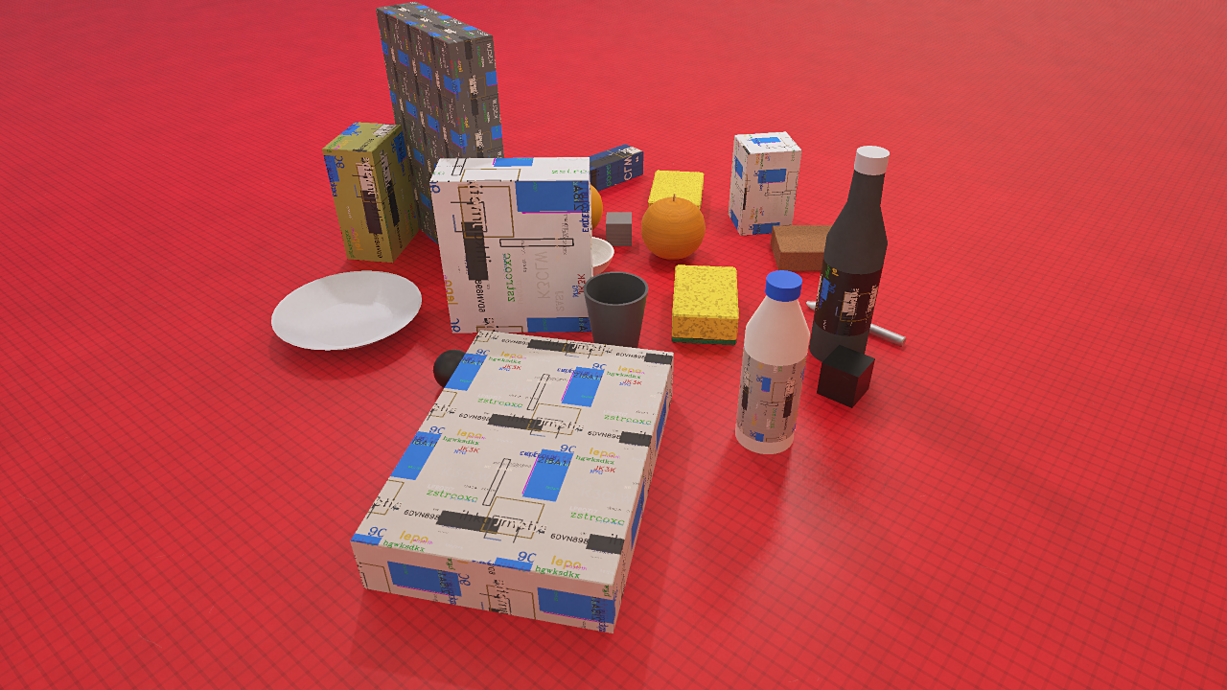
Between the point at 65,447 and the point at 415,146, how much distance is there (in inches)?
20.45

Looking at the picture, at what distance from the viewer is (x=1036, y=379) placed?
2.805 feet

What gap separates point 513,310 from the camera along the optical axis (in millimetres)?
916

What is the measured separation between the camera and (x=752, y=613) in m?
0.622

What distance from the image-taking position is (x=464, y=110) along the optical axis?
0.910 meters

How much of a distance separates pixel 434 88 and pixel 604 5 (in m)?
1.437

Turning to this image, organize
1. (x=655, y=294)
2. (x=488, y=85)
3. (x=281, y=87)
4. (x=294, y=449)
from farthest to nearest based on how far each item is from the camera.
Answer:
1. (x=281, y=87)
2. (x=655, y=294)
3. (x=488, y=85)
4. (x=294, y=449)

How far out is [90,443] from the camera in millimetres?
788

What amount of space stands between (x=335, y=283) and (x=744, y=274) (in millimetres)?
508

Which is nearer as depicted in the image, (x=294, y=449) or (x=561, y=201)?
(x=294, y=449)

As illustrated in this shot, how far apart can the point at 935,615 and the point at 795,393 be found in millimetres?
214

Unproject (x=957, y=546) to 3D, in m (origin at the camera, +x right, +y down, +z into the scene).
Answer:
(0.285, 0.167, 0.673)

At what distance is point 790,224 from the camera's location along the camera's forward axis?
1.122m

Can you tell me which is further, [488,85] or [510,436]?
[488,85]

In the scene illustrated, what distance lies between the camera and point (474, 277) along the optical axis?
89.1 cm

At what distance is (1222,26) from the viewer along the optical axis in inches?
77.72

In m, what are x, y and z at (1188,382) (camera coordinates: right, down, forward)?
(0.599, 0.039, 0.847)
